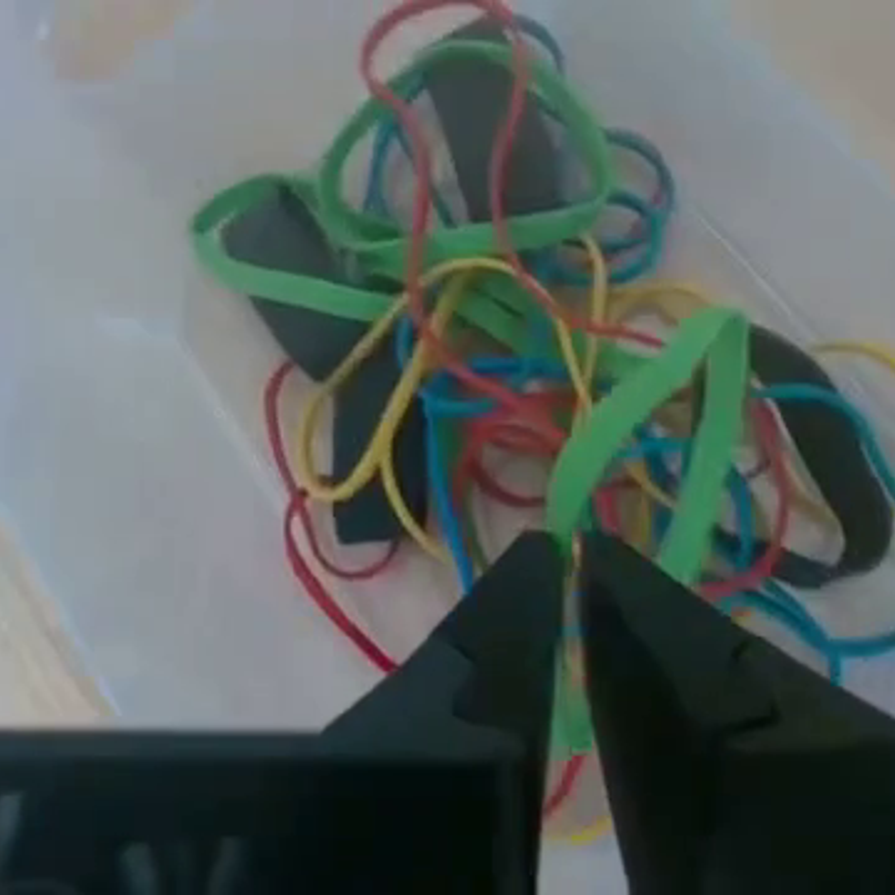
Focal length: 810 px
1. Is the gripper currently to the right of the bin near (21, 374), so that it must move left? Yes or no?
Yes.
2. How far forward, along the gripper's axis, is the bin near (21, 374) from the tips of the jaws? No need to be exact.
11 centimeters.
